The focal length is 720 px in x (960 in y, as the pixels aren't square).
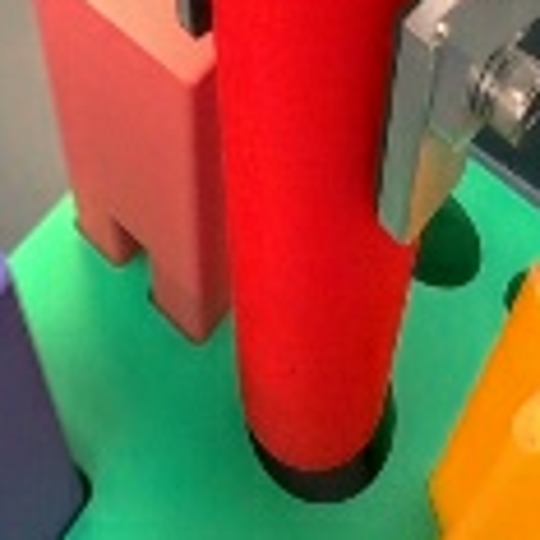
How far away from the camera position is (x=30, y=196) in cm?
34.5

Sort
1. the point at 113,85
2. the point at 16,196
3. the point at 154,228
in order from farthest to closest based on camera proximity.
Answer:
the point at 16,196
the point at 154,228
the point at 113,85

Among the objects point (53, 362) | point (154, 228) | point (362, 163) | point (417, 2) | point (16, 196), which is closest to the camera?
point (417, 2)

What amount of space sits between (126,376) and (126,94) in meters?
0.087

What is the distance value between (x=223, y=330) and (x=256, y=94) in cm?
13.7

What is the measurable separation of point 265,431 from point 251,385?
16mm

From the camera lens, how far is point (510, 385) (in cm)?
17.6

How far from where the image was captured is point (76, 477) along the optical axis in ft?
0.742

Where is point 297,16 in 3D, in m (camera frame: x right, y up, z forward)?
(0.005, 0.032, 0.118)

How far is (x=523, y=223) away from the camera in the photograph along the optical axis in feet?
0.953

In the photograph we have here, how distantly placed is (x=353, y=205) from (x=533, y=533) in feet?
0.250

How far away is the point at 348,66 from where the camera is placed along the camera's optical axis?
0.123m

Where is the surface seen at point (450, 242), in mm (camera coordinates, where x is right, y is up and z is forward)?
(78, 9, 311)

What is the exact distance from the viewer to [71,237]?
0.278 metres

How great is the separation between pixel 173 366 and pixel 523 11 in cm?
18.0

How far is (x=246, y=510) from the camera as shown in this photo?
0.781ft

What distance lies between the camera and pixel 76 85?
0.707 feet

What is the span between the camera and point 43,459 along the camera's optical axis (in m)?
0.201

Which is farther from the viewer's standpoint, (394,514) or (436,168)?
(394,514)

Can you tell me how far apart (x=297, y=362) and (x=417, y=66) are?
0.092m

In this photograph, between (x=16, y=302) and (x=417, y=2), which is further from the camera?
(x=16, y=302)

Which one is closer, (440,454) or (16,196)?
(440,454)

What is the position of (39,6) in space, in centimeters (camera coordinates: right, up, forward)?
(-6.7, 5.7, 20.6)
